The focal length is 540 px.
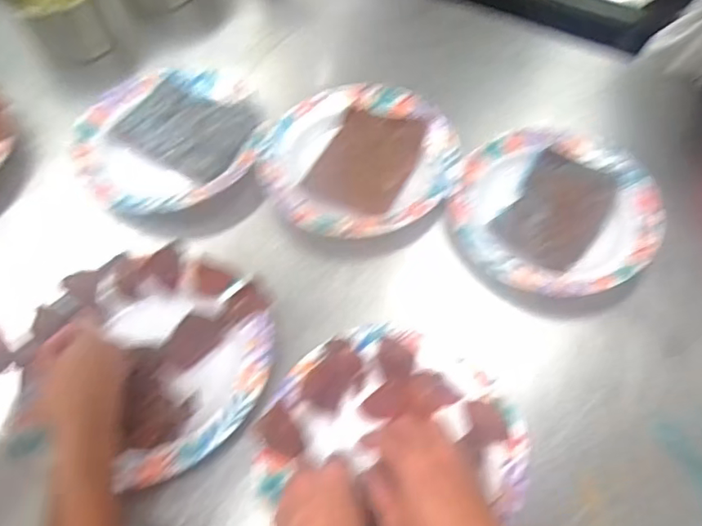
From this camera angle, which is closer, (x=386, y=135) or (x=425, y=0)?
(x=386, y=135)

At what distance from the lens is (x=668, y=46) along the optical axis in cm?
78.4

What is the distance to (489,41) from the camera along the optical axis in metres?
0.880

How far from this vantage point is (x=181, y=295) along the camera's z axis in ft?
2.071

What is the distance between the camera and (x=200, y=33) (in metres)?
0.934

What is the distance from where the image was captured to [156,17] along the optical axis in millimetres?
926

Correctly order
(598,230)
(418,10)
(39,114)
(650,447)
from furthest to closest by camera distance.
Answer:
1. (418,10)
2. (39,114)
3. (598,230)
4. (650,447)

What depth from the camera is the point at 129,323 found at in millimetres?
615

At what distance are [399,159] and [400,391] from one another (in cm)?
31.1

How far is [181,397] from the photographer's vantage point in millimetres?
574

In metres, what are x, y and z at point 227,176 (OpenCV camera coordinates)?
(-0.155, -0.109, 0.699)

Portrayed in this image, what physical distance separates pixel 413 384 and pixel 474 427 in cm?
7.6

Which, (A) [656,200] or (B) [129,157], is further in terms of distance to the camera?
(B) [129,157]

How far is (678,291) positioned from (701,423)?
0.152m

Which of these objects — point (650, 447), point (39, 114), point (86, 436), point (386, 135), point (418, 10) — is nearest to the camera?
point (86, 436)

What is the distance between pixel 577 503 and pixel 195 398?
1.295 feet

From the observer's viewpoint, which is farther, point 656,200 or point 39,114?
point 39,114

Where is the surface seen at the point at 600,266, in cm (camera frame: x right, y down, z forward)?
(29.3, 0.4, 61.2)

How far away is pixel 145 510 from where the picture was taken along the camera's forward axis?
51.2 cm

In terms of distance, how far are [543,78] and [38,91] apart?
30.24 inches

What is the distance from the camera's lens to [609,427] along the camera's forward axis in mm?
528

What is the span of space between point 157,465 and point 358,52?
71.2cm

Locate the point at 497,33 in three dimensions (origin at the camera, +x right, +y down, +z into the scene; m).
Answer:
(0.243, -0.380, 0.877)
